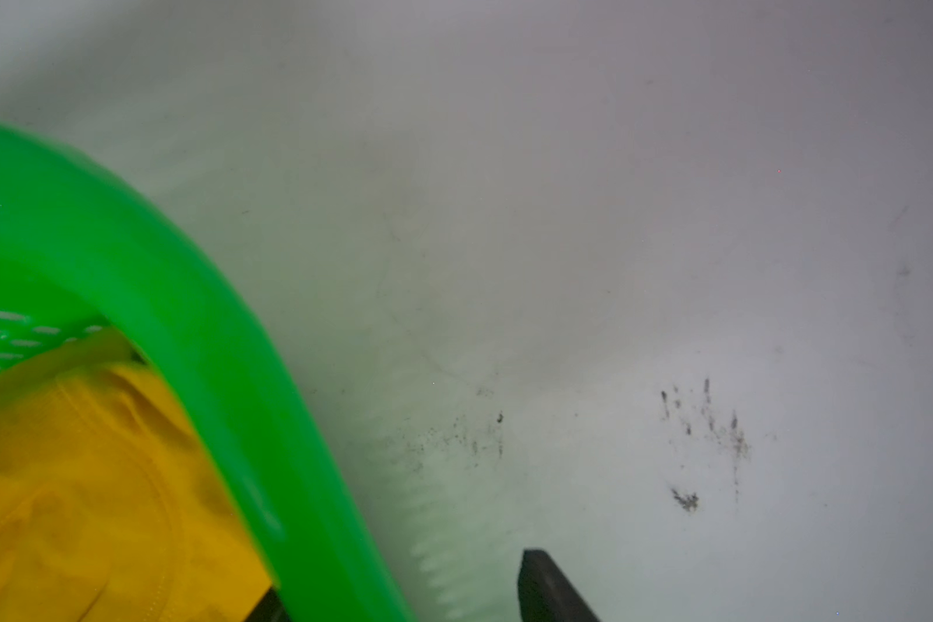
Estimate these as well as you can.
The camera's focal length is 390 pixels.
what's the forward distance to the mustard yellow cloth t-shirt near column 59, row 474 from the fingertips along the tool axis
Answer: 1.1 in
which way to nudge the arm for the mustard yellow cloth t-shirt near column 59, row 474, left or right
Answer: left
